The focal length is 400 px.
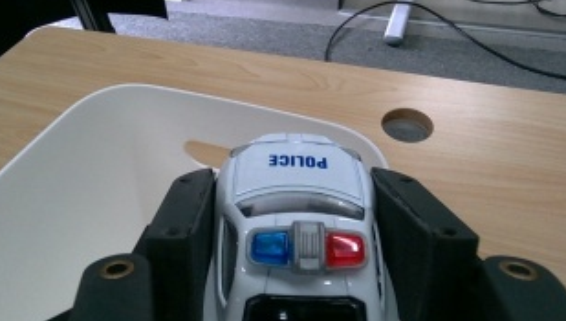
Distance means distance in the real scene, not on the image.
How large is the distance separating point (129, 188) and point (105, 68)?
0.290 m

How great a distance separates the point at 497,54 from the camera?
154.3 centimetres

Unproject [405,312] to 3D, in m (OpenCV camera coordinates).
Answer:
(0.025, 0.031, 0.081)

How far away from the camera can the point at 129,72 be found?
19.51 inches

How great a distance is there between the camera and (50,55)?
53.1 cm

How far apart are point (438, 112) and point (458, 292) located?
373 millimetres

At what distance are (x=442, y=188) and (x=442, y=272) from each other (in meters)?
0.302

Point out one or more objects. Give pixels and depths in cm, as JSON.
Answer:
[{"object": "toy police car", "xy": [295, 268], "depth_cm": 7.5}, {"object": "white plastic bin", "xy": [43, 233], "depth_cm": 21.7}]

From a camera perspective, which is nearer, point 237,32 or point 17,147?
point 17,147

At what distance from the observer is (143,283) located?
6.2cm

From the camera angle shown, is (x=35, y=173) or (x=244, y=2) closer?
(x=35, y=173)

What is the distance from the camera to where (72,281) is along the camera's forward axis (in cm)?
24.8

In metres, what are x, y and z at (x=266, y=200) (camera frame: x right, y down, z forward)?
(-0.004, 0.009, 0.086)

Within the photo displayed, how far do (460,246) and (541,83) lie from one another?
1626mm

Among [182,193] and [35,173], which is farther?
[35,173]

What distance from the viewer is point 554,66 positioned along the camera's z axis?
1485 mm

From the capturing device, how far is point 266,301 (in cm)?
7.5

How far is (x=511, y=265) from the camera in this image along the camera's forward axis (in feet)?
0.232
